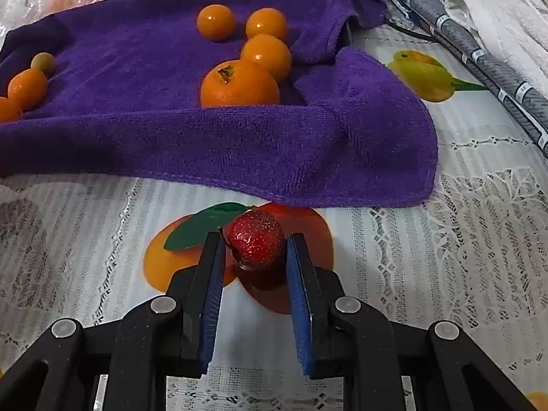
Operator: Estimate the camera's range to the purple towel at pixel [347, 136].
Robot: 13.3 centimetres
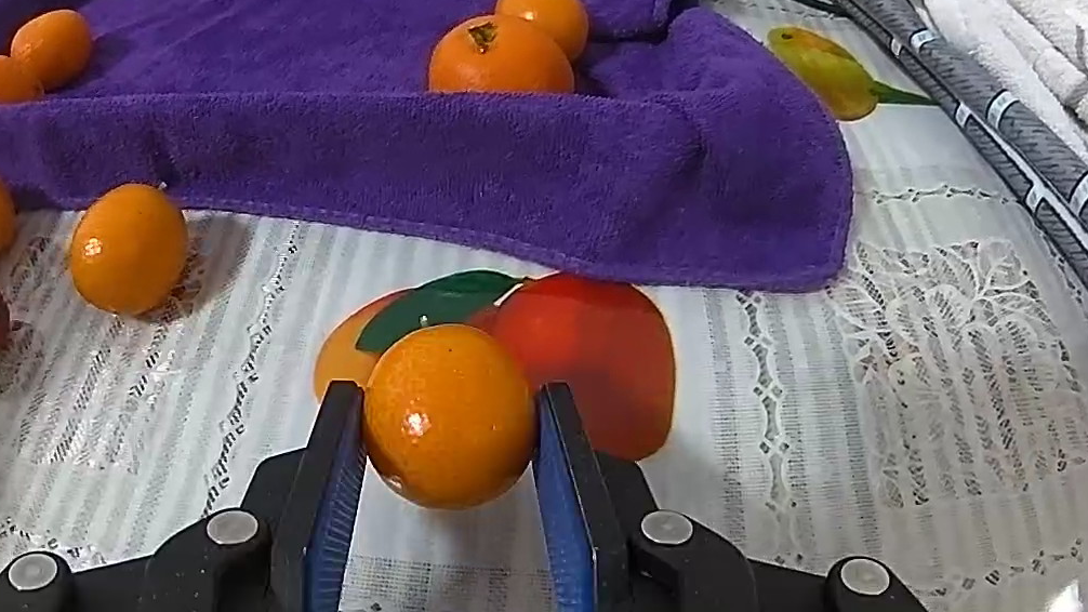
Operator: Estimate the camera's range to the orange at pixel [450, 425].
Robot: 9.9 centimetres
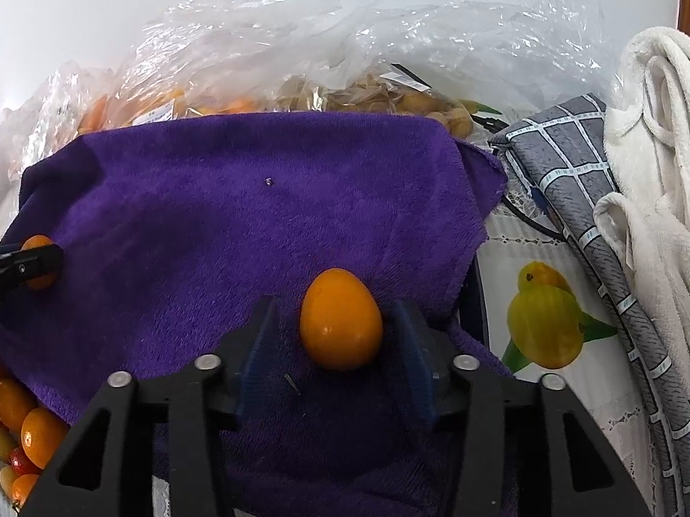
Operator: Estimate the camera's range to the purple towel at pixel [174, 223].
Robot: 17.7 centimetres
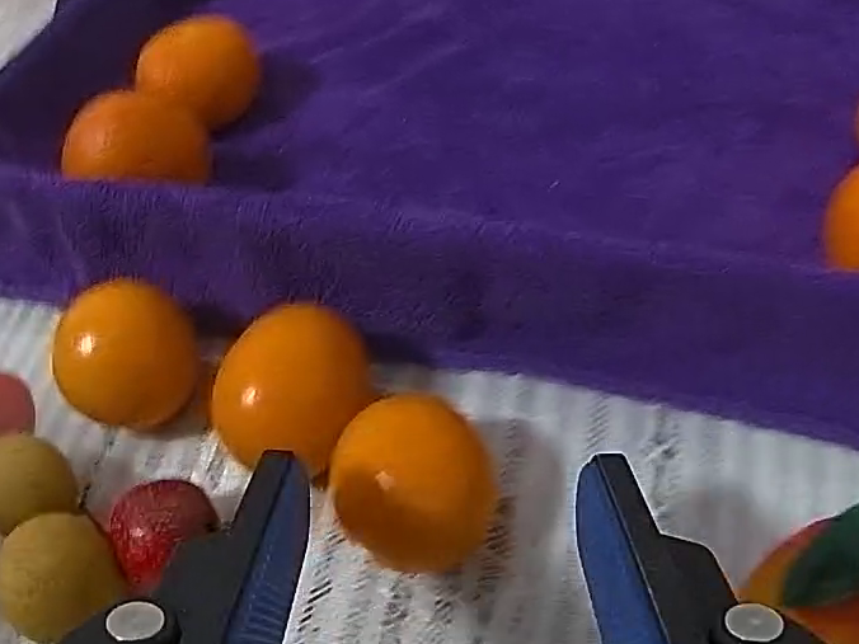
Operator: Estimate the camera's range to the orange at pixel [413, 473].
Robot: 13.0 centimetres
